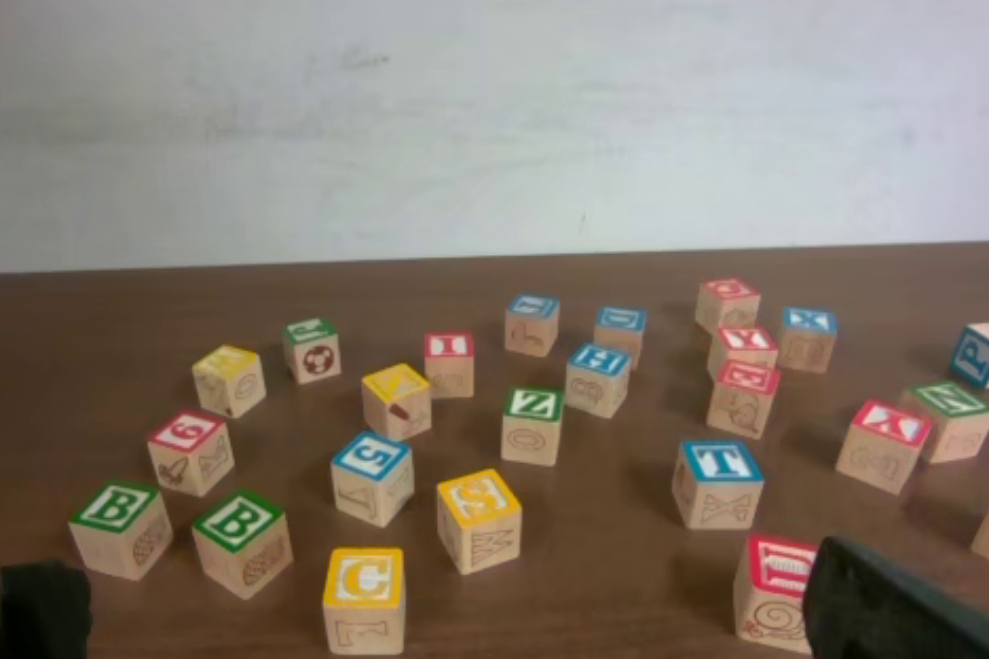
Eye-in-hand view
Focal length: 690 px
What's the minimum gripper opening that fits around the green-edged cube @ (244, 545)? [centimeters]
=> 4.5 cm
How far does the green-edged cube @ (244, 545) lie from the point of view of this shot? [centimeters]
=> 29.0 cm
